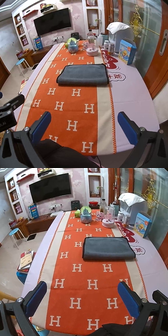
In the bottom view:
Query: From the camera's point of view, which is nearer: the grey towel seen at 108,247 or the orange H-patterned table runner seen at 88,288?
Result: orange H-patterned table runner
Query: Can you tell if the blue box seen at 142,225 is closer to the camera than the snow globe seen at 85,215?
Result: Yes.
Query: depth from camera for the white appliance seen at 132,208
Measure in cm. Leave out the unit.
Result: 57.7
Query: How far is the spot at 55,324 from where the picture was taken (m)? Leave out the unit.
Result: 0.227
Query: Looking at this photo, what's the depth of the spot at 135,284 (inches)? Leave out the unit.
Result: 13.0
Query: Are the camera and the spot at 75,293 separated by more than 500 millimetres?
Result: No.
